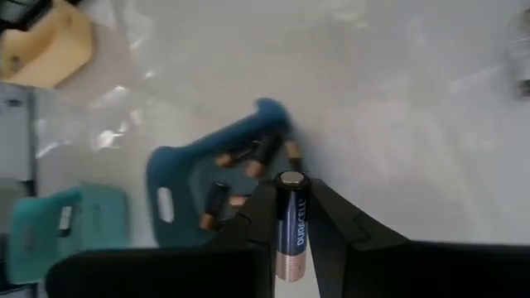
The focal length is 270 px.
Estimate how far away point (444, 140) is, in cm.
20.7
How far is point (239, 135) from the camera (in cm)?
26.3
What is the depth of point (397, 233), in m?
0.065
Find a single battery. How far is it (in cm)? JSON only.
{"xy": [291, 223], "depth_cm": 9.8}
